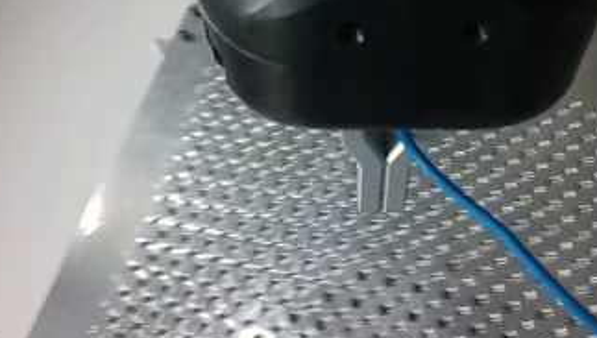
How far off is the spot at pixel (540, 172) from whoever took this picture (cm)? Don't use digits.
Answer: Forty centimetres
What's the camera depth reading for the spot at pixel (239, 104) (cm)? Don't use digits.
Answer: Forty-nine centimetres
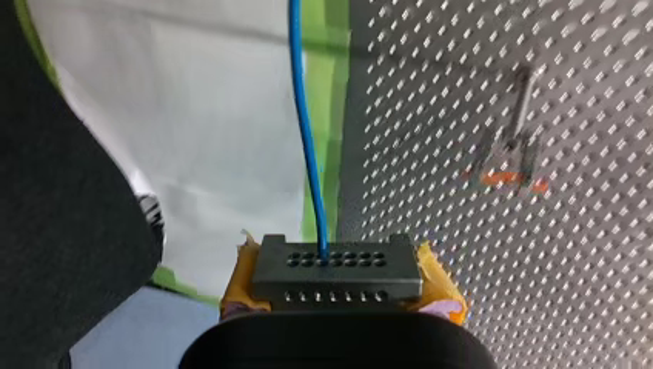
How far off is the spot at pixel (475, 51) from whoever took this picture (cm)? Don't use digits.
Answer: Thirty-seven centimetres
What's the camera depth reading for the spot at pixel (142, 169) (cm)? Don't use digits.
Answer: Sixty-eight centimetres
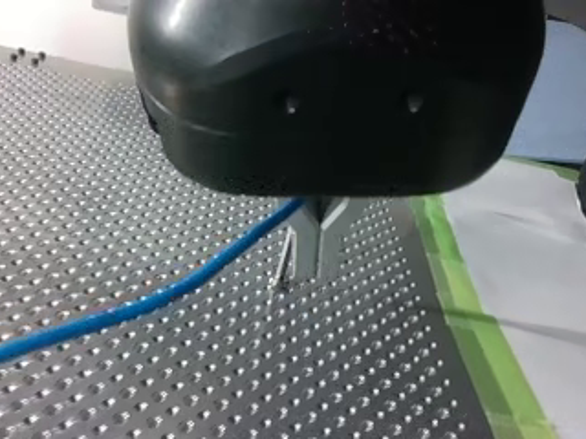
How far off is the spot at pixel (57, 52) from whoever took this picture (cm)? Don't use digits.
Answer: Eighty-six centimetres
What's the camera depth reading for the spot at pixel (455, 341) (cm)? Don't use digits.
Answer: Forty-seven centimetres
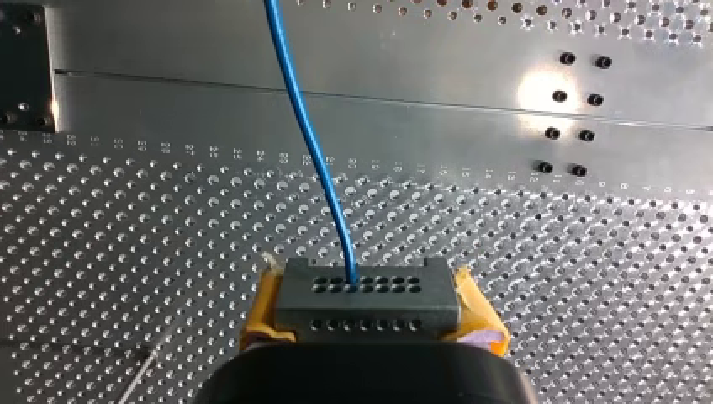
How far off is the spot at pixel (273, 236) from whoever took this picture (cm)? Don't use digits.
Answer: Forty-six centimetres
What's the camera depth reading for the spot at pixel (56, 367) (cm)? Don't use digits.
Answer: Fifty centimetres
